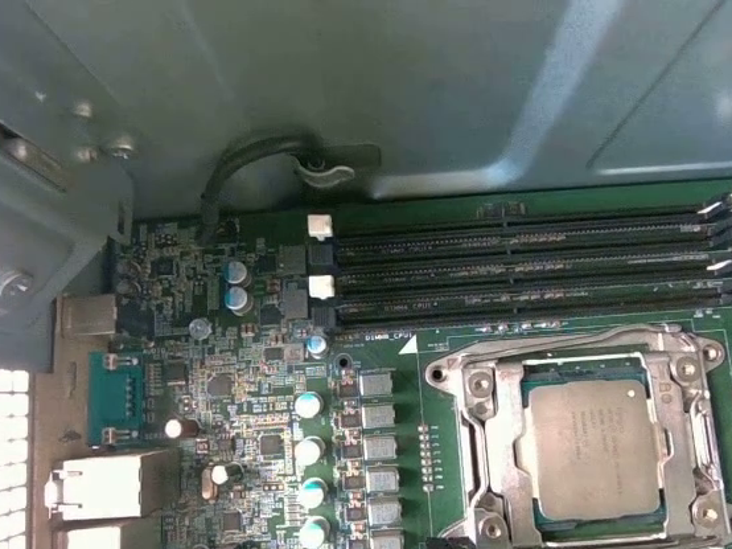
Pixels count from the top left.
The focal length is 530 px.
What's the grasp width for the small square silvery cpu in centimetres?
3.8

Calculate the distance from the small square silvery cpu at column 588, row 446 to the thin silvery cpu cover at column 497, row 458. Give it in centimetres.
2.9

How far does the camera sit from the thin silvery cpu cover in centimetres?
17.0

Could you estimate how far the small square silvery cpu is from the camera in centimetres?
16.8

